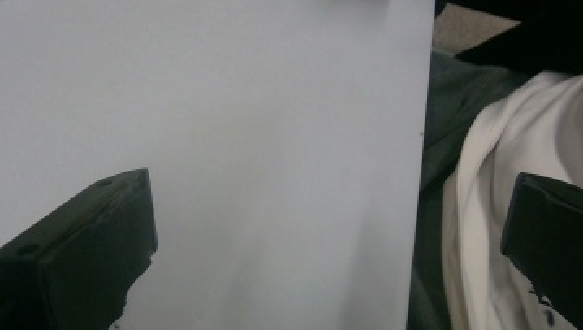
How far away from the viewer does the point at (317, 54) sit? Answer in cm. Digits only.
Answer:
21.8
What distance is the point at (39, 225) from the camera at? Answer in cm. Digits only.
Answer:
6.4
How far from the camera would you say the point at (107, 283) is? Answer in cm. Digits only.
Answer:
7.1
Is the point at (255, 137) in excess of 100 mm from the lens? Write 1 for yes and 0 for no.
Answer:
1
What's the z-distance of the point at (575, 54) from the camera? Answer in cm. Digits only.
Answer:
27.6
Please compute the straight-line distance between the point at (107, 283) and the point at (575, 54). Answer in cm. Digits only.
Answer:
35.2
